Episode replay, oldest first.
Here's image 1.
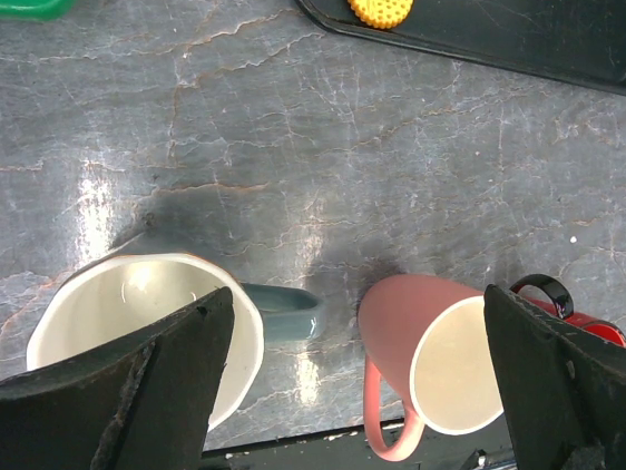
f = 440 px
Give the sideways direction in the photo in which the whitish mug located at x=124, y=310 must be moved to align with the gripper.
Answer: Right
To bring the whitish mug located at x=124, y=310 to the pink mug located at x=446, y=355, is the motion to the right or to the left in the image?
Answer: Right
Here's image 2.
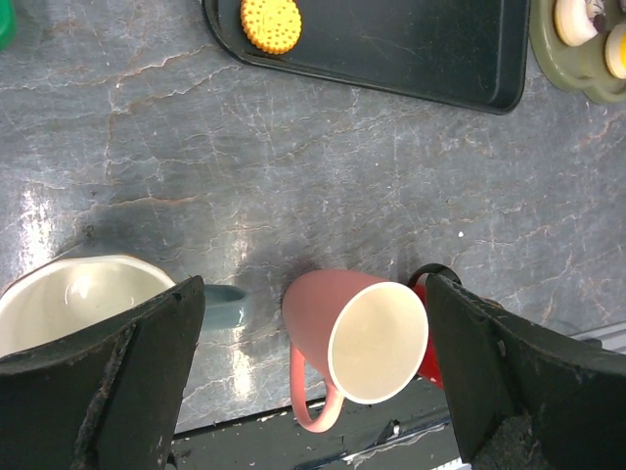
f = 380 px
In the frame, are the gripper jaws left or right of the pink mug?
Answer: Left
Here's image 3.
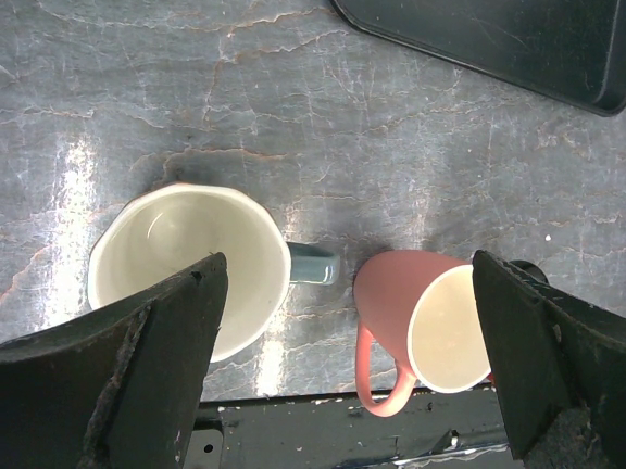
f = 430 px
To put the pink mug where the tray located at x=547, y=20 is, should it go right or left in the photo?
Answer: Right
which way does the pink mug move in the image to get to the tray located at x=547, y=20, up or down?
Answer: Up
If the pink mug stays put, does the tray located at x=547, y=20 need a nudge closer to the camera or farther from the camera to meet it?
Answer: Closer
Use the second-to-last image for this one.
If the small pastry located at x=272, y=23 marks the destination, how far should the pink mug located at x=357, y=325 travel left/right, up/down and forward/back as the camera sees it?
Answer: 66 millimetres to the left, 232 millimetres up, 11 millimetres back
